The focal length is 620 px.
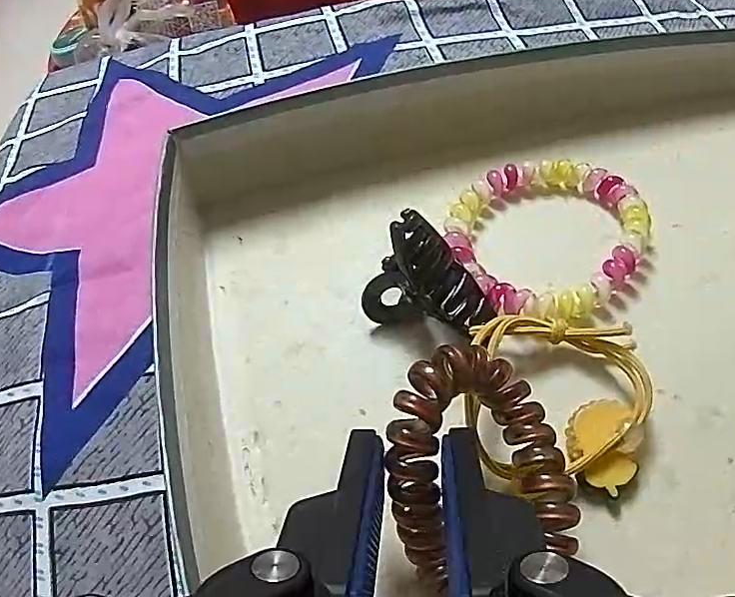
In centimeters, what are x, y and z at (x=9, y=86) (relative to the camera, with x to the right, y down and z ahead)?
(-108.9, -62.6, 155.3)

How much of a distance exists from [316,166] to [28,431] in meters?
0.133

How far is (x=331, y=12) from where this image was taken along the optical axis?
0.308 meters

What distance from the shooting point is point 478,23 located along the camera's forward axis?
297 millimetres

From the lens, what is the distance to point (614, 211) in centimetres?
19.5

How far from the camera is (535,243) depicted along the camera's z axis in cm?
19.1

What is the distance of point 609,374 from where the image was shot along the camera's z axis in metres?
0.158

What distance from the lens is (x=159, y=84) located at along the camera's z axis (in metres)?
0.289

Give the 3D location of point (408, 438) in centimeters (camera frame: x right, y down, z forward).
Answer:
(0.8, 2.6, 11.3)

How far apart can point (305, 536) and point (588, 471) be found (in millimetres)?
81

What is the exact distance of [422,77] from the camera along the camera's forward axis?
207 millimetres

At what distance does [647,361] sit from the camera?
0.523 ft

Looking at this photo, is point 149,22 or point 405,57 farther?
point 149,22

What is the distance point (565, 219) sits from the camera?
19.5 cm

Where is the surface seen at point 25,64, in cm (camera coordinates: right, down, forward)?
(-109.4, -72.7, 163.3)

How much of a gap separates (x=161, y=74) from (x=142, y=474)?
8.52 inches

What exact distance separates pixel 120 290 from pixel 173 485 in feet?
0.341

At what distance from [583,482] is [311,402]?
0.075m

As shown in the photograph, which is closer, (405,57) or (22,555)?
(22,555)

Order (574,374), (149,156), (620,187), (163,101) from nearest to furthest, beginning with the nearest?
(574,374) → (620,187) → (149,156) → (163,101)

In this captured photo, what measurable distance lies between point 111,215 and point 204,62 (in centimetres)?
11.3

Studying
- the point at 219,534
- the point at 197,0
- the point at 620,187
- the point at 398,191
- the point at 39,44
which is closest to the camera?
the point at 219,534

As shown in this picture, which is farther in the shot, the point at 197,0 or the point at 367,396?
the point at 197,0
